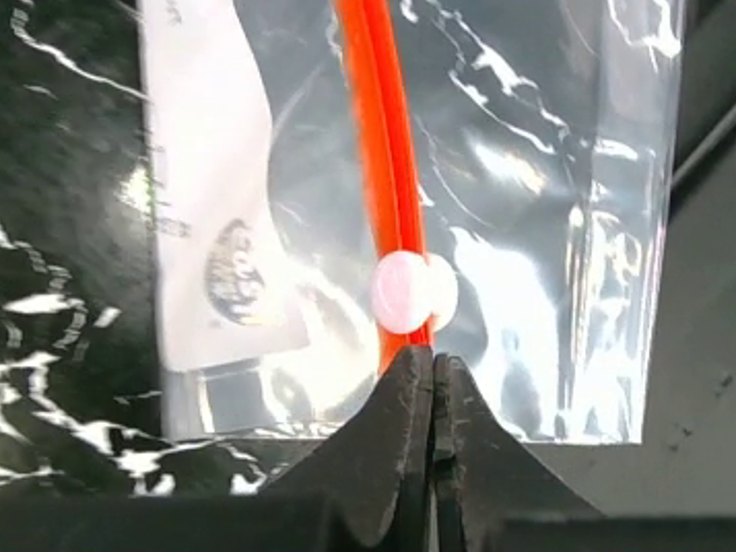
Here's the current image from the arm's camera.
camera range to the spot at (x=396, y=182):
151 millimetres
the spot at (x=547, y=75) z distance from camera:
260 millimetres
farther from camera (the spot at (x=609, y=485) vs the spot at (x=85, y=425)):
the spot at (x=609, y=485)
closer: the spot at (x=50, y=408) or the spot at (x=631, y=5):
the spot at (x=50, y=408)
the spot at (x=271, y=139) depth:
231 millimetres
